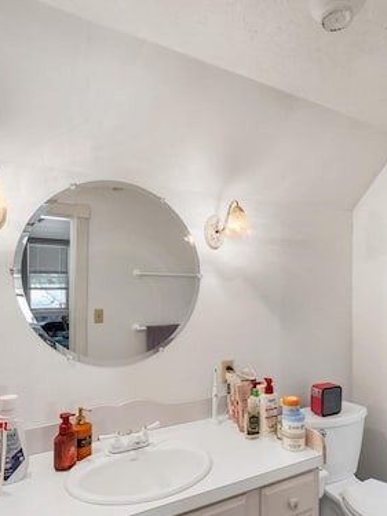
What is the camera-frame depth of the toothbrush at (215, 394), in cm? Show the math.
Edge pixels: (215, 367), (215, 421)
True size parallel to the image plane ≈ 24.9 cm
Size in the image = 421 - 367 = 54 px
Focal length ≈ 380 px
Depth = focal length * true size / size in the image = 380 * 24.9 / 54 = 175.2 cm
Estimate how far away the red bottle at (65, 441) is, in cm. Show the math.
Edge pixels: (63, 412), (66, 471)
True size parallel to the image plane ≈ 20.4 cm
Size in the image = sqrt((66 - 63)^2 + (471 - 412)^2) = 59 px
Depth = focal length * true size / size in the image = 380 * 20.4 / 59 = 131.4 cm
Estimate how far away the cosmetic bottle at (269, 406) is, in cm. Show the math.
Edge pixels: (269, 377), (269, 434)
True size parallel to the image plane ≈ 24.3 cm
Size in the image = 434 - 377 = 57 px
Depth = focal length * true size / size in the image = 380 * 24.3 / 57 = 162.0 cm
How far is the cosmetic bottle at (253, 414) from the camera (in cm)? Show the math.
Edge pixels: (254, 385), (252, 438)
True size parallel to the image plane ≈ 22.1 cm
Size in the image = sqrt((254 - 252)^2 + (438 - 385)^2) = 53 px
Depth = focal length * true size / size in the image = 380 * 22.1 / 53 = 158.5 cm
